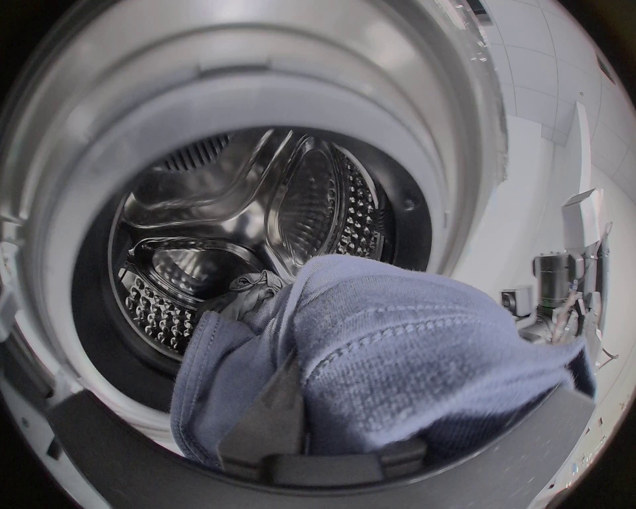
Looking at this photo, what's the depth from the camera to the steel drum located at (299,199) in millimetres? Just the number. 385
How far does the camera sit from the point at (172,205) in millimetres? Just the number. 247
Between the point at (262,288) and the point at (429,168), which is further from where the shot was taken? point at (262,288)
